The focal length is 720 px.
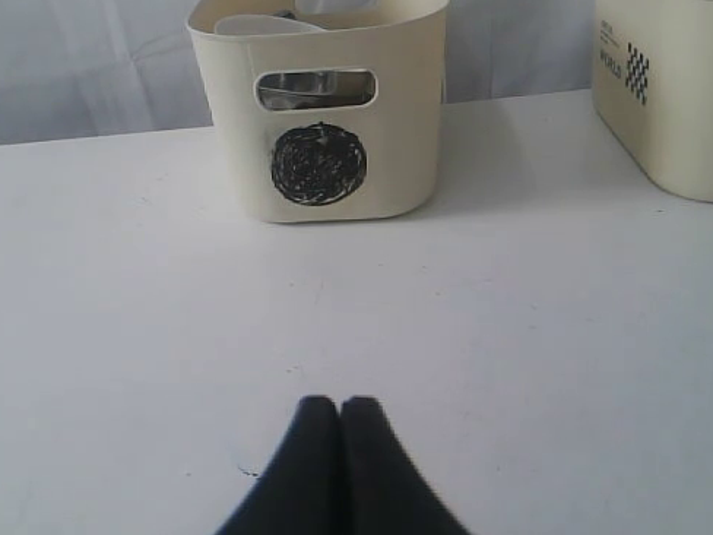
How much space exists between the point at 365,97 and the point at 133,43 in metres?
0.369

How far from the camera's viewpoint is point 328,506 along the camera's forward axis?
0.278 ft

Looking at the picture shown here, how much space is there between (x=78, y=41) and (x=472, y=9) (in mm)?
402

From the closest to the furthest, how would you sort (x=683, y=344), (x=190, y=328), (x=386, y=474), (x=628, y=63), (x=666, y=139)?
(x=386, y=474), (x=683, y=344), (x=190, y=328), (x=666, y=139), (x=628, y=63)

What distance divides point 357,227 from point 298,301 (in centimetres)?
9.6

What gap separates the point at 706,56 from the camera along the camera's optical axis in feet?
1.480

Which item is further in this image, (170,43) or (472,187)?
(170,43)

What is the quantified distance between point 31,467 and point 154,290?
0.151 meters

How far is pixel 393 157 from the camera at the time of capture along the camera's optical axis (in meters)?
0.491

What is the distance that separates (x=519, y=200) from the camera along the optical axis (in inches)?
21.17

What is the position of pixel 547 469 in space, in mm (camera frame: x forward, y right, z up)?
(326, 84, -90)

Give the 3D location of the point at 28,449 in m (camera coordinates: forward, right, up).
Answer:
(0.356, -0.163, -0.091)

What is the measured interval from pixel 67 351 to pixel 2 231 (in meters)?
0.190

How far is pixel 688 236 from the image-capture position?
0.482 metres

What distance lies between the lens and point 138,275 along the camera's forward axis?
48.9cm

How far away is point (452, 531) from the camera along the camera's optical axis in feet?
0.260

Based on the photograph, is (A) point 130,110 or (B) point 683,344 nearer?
(B) point 683,344

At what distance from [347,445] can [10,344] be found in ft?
1.297

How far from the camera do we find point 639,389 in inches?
14.38

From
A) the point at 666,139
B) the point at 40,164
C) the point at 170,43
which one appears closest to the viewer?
the point at 666,139

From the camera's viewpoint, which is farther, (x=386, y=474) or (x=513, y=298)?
(x=513, y=298)

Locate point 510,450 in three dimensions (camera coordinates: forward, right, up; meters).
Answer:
(0.336, 0.071, -0.084)

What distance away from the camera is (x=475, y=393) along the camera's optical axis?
1.210 feet
